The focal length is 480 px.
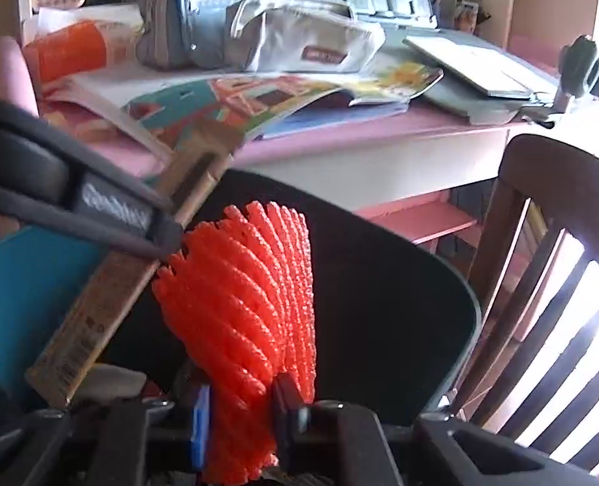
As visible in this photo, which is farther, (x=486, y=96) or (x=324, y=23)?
(x=486, y=96)

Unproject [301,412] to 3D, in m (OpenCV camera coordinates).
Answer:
(0.001, 0.037, 0.100)

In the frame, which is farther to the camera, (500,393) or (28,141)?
(500,393)

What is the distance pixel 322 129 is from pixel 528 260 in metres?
0.273

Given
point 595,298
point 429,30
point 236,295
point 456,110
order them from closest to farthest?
point 236,295 → point 595,298 → point 456,110 → point 429,30

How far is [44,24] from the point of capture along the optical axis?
46.9 centimetres

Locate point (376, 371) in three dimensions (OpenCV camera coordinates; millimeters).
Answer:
(52, 84, 307)

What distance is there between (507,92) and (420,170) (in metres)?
0.194

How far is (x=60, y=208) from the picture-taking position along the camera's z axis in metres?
0.109

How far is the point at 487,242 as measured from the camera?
1.735 feet

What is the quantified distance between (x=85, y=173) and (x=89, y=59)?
0.468 meters

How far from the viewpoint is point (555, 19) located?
3.311 ft

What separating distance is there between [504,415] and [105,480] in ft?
1.702

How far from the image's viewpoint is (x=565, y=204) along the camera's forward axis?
15.66 inches

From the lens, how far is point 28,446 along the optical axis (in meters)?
0.067

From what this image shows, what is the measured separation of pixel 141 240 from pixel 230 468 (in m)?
0.071

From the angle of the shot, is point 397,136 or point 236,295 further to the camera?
point 397,136

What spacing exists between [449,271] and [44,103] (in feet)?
1.333

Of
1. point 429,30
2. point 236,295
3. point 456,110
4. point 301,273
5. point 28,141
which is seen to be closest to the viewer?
point 28,141

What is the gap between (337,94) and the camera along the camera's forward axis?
0.427 metres

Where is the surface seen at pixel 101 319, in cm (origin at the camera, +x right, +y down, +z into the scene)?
(-8.6, 3.3, 19.6)

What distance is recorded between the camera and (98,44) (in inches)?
19.68

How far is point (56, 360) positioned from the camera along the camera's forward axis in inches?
7.82
